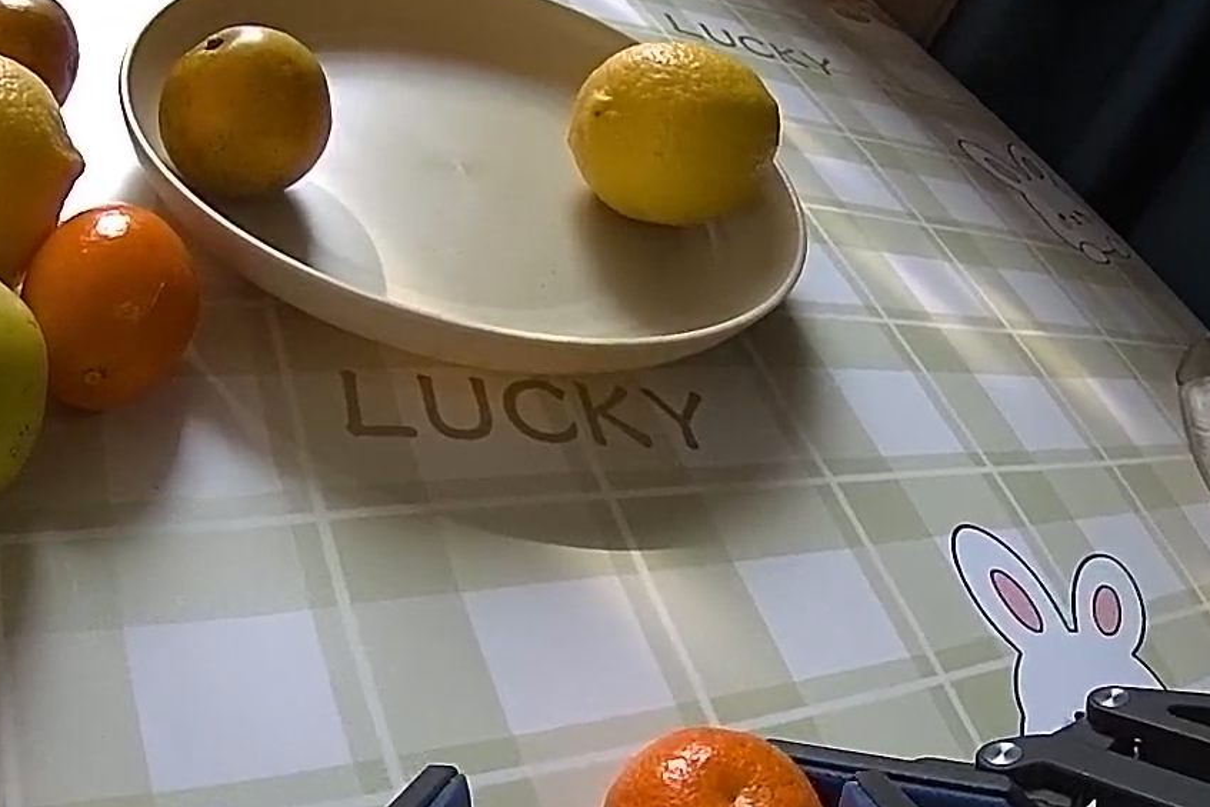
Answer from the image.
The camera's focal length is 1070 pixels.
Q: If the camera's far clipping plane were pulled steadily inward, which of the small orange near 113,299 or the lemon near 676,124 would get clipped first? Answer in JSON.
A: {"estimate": "the lemon"}
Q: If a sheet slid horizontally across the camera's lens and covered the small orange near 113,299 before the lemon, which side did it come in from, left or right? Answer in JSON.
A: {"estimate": "left"}
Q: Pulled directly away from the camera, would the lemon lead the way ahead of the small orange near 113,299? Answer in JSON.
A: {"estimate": "yes"}
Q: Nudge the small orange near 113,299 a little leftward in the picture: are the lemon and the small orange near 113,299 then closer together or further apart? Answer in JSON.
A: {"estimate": "further apart"}
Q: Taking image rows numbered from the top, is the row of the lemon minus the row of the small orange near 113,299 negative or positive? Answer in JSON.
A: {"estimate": "negative"}
